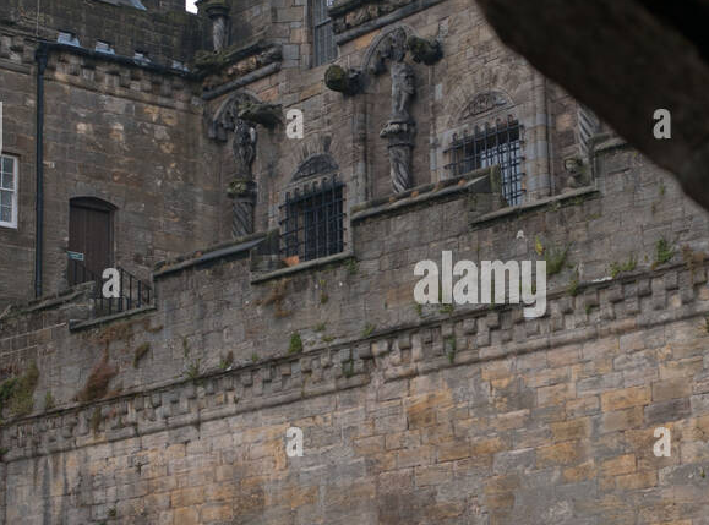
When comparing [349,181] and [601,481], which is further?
[349,181]

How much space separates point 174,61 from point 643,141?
2774 cm

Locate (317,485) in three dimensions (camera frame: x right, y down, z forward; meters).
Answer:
(-0.45, 2.73, 22.36)

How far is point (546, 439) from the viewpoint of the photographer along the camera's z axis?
65.4 ft

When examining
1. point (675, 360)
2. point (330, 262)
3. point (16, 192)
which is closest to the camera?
point (675, 360)

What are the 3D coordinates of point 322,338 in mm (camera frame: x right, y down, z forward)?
(-392, 942, 22686)

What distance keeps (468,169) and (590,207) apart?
7.12 metres

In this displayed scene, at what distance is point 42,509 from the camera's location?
26.3 metres

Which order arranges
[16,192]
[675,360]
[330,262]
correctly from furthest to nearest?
[16,192] > [330,262] > [675,360]

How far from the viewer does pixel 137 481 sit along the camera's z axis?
982 inches

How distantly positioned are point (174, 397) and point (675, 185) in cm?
849

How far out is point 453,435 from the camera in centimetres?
2089

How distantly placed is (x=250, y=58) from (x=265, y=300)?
26.1 feet

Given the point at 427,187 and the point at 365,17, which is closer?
the point at 427,187

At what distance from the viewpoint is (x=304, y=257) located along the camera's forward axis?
98.2 ft

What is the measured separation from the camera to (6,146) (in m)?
28.5

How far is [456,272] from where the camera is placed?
838 inches

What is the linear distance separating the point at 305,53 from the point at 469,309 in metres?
10.5

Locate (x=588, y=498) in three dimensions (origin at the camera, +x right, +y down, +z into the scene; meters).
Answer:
(2.50, 2.53, 19.36)

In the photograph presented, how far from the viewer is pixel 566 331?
2000 cm

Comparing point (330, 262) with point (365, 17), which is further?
point (365, 17)

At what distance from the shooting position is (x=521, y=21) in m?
3.73

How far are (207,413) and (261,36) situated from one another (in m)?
8.86
